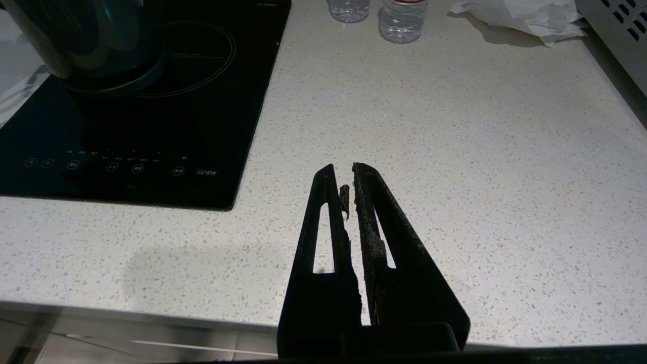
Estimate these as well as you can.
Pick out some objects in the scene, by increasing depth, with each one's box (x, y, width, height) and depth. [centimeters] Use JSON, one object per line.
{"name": "dark cooking pot", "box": [0, 0, 166, 97], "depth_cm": 37.1}
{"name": "black induction cooktop", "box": [0, 0, 290, 210], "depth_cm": 37.1}
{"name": "clear plastic bottle", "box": [378, 0, 50, 43], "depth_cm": 44.6}

